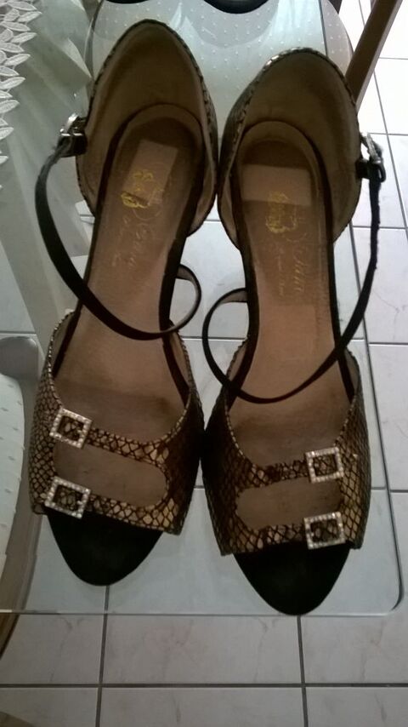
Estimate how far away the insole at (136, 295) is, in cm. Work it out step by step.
Endpoints: (146, 110), (129, 504)
Physical span: about 20.2 cm
Span in pixels = sqrt((146 - 129)^2 + (504 - 110)^2) = 394 px
Focal length: about 600 px
Depth = focal length * physical span / span in pixels = 600 * 20.2 / 394 = 30.8 cm
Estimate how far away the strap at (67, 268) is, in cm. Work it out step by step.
Endpoints: (48, 155), (177, 332)
Physical span: about 10.2 cm
Span in pixels = sqrt((177 - 48)^2 + (332 - 155)^2) = 219 px
Depth = focal length * physical span / span in pixels = 600 * 10.2 / 219 = 27.9 cm
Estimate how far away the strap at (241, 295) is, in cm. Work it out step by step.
Endpoints: (385, 170), (208, 367)
Physical span: about 12.2 cm
Span in pixels = sqrt((385 - 208)^2 + (367 - 170)^2) = 265 px
Depth = focal length * physical span / span in pixels = 600 * 12.2 / 265 = 27.6 cm
